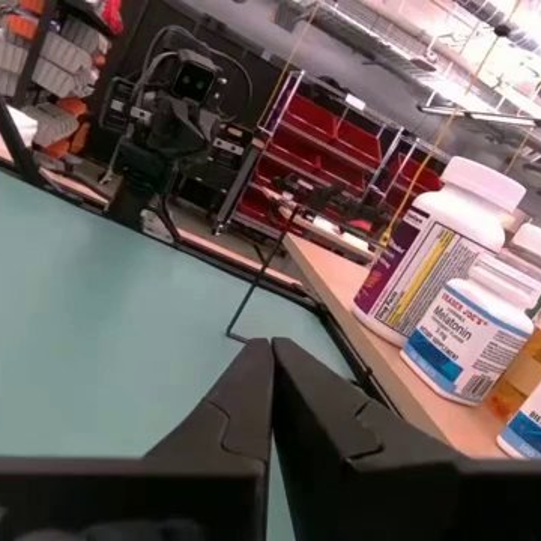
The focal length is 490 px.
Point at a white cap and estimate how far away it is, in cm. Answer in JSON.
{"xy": [466, 173], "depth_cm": 31.3}
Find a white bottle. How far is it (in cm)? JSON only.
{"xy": [474, 331], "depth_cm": 27.2}
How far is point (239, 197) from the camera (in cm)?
466.8
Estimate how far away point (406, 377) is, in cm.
28.6
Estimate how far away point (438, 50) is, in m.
4.424
